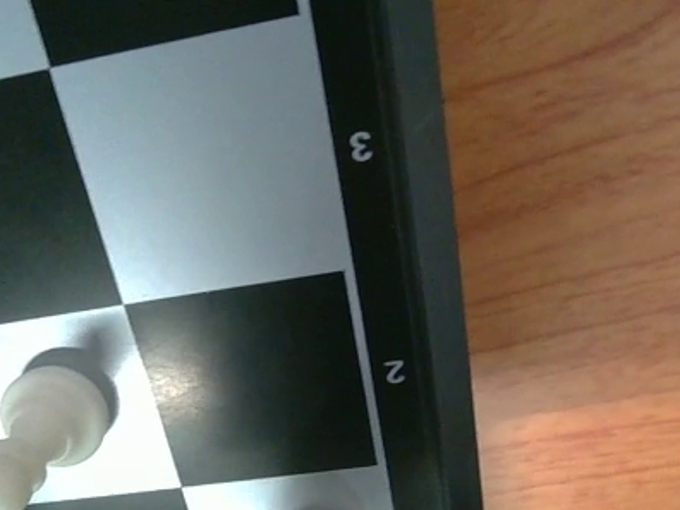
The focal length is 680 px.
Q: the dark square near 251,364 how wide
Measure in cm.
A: 3.0 cm
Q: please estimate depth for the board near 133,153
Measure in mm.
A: 86 mm
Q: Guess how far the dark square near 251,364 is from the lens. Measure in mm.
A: 98 mm
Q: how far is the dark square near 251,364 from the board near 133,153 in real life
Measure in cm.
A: 3.3 cm
